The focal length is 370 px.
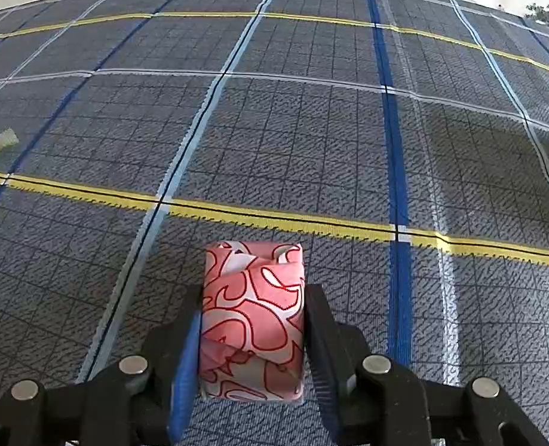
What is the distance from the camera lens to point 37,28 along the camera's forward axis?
0.311 metres

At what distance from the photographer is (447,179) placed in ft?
0.547

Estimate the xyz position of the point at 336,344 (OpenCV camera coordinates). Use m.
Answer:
(0.015, 0.030, 0.086)

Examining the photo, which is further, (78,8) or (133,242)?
(78,8)

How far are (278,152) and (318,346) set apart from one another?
11.2 cm

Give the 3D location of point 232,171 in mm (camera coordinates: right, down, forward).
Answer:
(-20, -24, 169)

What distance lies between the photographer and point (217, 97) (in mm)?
206

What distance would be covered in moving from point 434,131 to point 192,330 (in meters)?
0.168

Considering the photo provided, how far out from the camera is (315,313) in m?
0.100

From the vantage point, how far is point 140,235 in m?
0.148

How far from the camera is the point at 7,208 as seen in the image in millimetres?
155

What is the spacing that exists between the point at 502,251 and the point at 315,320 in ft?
0.335

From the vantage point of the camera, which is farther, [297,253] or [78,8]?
[78,8]

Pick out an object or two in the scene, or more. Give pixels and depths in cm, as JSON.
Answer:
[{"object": "pink packet", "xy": [252, 317], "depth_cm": 10.2}]

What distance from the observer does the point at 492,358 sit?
0.114 metres

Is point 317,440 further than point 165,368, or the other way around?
point 317,440

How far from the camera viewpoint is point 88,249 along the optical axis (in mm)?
143

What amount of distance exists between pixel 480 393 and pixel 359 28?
11.18 inches
